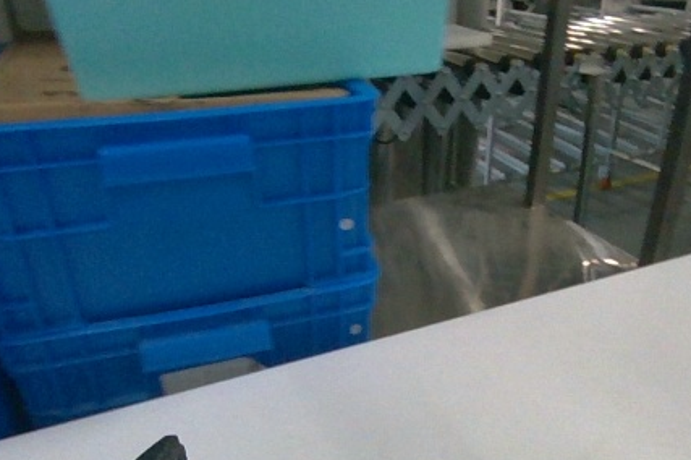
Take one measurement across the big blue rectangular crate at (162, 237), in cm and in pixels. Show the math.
Real size ~ 15.5 cm
Endpoints: (149, 116), (170, 309)
Apparent size = sqrt((170 - 149)**2 + (309 - 116)**2) = 194 px
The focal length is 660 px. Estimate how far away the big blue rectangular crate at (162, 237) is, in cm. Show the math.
Distance = focal length * real size / apparent size = 660 * 15.5 / 194 = 52.7 cm
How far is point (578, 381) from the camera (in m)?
0.55
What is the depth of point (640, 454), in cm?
48.0
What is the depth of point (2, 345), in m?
0.49
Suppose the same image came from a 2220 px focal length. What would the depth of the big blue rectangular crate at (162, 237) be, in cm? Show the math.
Distance = focal length * real size / apparent size = 2220 * 15.5 / 194 = 177.4 cm
